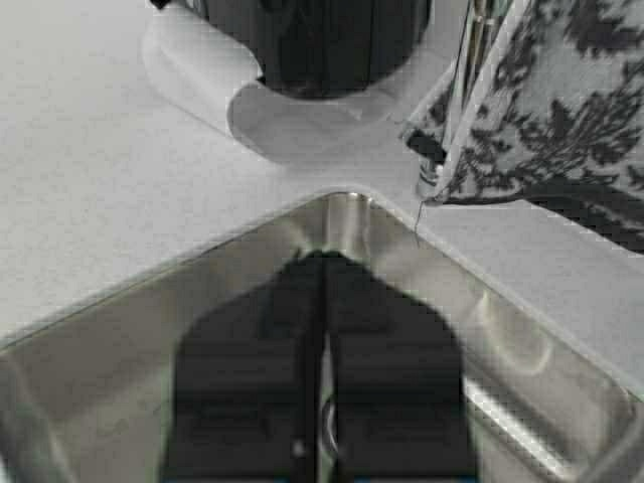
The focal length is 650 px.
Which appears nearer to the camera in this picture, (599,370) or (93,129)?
(599,370)

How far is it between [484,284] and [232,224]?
0.738 feet

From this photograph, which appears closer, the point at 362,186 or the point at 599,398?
the point at 599,398

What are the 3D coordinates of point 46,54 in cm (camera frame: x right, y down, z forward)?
(-38.7, -22.1, 82.4)

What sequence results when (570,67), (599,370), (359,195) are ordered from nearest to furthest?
(570,67)
(599,370)
(359,195)

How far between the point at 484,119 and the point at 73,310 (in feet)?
1.157

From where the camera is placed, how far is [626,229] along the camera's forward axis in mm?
393

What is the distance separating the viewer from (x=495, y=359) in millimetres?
549

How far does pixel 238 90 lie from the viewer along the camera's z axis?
1.870ft

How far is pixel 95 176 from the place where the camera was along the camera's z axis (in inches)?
24.62

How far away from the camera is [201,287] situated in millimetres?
572

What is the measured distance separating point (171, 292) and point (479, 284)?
0.850ft

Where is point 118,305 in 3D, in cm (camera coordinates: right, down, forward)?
(-18.7, 6.3, 52.3)

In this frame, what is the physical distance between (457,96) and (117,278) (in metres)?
0.322

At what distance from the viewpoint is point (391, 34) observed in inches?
22.10

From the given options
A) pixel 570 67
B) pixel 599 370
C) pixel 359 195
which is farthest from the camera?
pixel 359 195

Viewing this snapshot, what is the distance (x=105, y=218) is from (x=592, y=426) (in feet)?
1.441

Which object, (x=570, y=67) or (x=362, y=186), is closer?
(x=570, y=67)

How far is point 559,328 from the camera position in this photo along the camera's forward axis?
495mm

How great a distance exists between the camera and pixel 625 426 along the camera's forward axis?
0.449 meters

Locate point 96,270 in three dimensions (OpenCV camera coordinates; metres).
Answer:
(-0.209, 0.035, 0.531)

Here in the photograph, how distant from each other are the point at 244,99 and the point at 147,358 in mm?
252

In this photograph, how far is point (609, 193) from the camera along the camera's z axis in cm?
37.5
